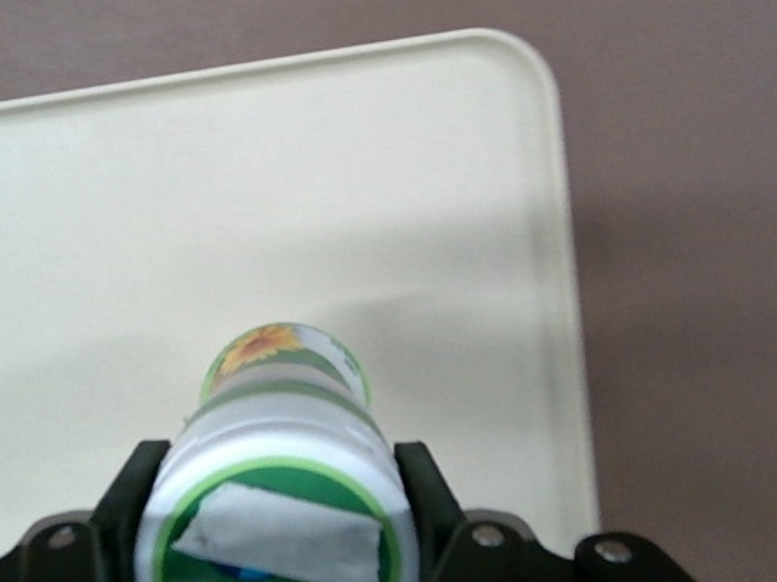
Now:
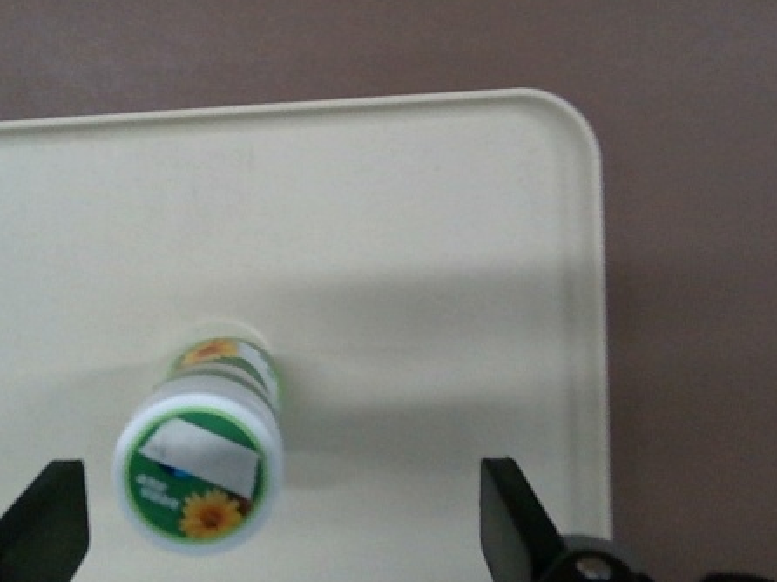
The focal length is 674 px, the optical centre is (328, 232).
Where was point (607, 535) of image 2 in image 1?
[590, 466]
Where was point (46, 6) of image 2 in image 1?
out of view
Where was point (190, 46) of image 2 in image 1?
[142, 16]
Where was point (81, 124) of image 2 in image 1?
[45, 102]
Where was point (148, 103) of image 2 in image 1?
[108, 77]
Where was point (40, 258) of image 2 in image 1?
[22, 234]
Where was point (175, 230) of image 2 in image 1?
[144, 198]
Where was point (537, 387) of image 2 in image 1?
[511, 326]
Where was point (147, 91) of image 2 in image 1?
[105, 65]
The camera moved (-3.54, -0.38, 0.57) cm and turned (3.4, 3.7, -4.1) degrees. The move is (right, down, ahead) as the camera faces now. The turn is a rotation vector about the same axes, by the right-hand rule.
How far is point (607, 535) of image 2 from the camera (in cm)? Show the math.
Match in image 1: (590, 466)
Lens distortion: small
With the camera's turn undone = (590, 466) rotated by (-3.4, -3.7, 4.1) degrees = (528, 523)
Disparity in x = 528 - 607 = -79 px
Pixels from centre = 528 - 328 = 200 px
Depth = (focal length * move right - pixels from centre * move ahead) / disparity = (674 * (-3.54) - 200 * 0.57) / (-79) = (-2385.96 - 114) / (-79) = -2499.96 / (-79) = 31.6 cm
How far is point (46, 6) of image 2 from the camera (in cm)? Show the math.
Match in image 1: out of view, so can't triangulate
Estimated depth ~ 28.5 cm
